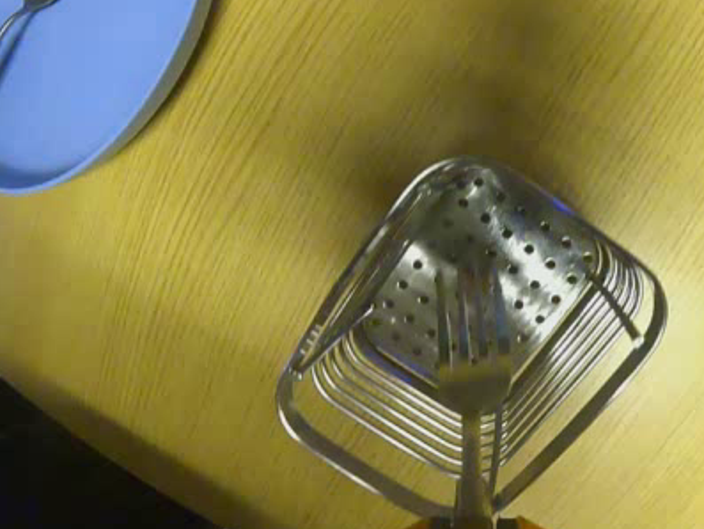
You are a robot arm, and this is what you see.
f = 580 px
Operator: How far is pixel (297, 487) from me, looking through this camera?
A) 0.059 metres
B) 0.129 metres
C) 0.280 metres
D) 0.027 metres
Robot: C
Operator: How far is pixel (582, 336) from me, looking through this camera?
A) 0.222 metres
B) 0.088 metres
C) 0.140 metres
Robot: A
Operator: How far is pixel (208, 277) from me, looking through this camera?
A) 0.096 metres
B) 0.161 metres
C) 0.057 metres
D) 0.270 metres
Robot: D
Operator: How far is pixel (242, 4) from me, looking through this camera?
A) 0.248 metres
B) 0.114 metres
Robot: A
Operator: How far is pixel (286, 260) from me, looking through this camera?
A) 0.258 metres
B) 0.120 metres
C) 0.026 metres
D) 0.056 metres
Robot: A
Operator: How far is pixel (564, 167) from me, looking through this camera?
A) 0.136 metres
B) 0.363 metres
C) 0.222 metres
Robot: C
